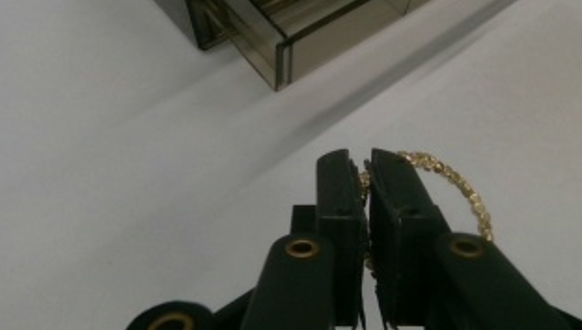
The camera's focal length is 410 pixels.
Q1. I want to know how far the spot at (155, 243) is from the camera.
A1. 7.1 inches

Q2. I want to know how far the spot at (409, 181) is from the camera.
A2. 3.5 inches

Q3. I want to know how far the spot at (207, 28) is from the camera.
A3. 8.6 inches

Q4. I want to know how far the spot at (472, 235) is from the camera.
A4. 2.9 inches

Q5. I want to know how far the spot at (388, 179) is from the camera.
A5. 3.5 inches

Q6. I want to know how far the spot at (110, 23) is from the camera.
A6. 9.5 inches

